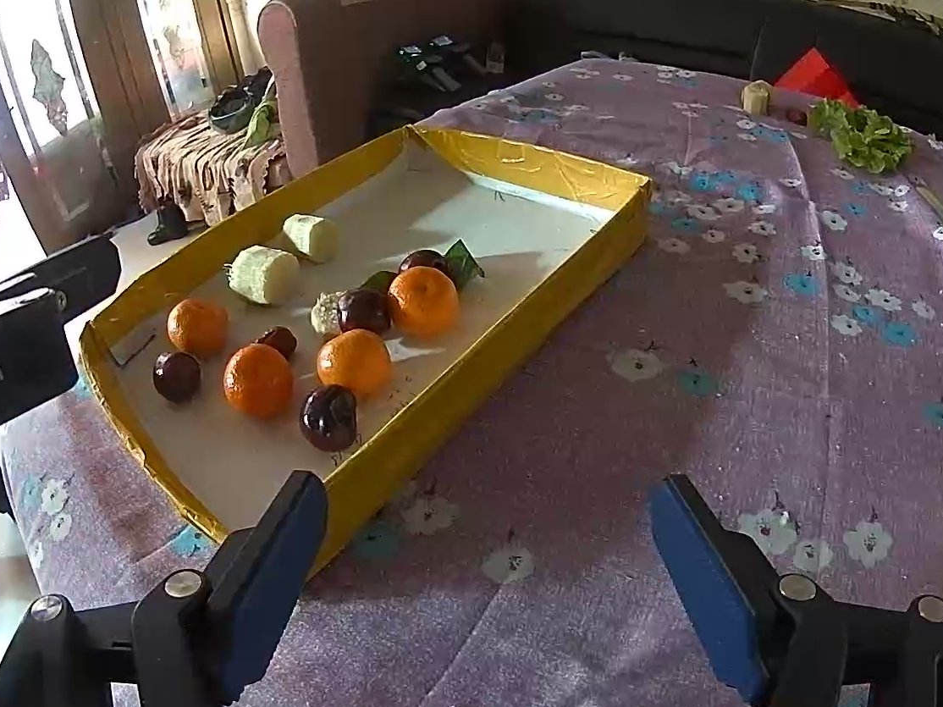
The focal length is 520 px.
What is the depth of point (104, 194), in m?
2.370
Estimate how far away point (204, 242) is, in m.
0.319
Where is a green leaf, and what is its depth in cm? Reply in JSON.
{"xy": [460, 258], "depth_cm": 30.9}
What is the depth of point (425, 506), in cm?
20.6
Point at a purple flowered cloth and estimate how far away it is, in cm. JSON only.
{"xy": [493, 679], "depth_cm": 15.1}
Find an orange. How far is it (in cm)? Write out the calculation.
Position in the image: (356, 361)
Opposite edges: (321, 347), (389, 374)
Span in pixels = sqrt((389 - 321)**2 + (374 - 347)**2) = 73 px
True span ~ 3.5 cm
Depth = focal length * true span / span in pixels = 520 * 3.5 / 73 = 24.9 cm
